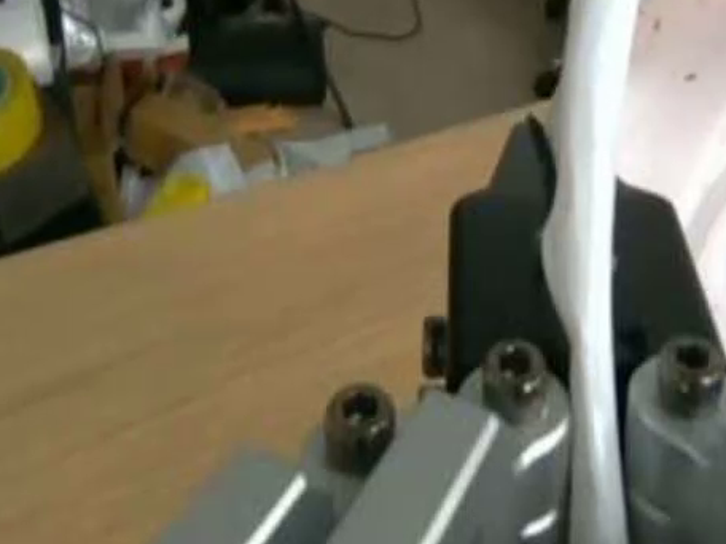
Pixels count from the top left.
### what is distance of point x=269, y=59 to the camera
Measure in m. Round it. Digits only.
2.03

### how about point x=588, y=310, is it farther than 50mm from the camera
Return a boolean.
true

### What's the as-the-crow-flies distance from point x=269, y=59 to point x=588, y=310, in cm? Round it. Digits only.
199

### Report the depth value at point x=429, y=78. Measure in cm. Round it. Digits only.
220

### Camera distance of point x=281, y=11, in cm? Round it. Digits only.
227

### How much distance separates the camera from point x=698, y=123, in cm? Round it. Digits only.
19

